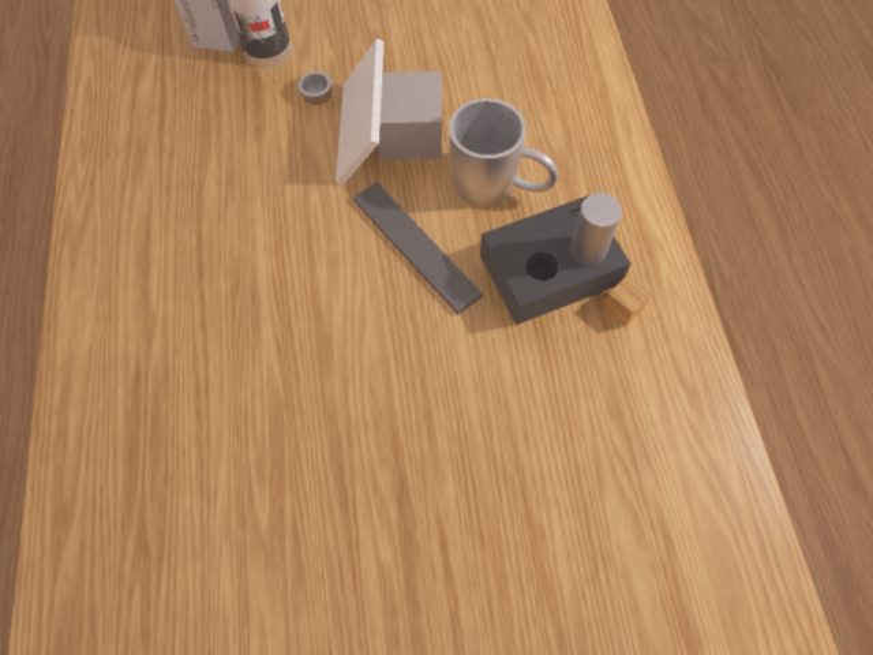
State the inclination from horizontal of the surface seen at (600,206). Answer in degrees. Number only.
0
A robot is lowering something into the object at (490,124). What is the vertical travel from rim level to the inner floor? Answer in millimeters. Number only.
83
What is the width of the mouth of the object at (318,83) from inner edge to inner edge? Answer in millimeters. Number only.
30
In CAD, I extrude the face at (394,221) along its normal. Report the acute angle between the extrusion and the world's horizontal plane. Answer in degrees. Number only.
90
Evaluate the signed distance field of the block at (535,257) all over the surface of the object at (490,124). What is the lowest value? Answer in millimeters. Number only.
24
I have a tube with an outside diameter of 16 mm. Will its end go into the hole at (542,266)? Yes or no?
Yes.
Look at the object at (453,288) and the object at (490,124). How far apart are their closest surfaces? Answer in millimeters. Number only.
58
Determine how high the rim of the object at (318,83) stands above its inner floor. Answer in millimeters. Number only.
12
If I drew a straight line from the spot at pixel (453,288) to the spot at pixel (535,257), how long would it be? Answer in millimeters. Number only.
86
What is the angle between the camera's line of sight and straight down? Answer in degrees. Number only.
26
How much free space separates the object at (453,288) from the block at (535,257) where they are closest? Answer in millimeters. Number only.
17
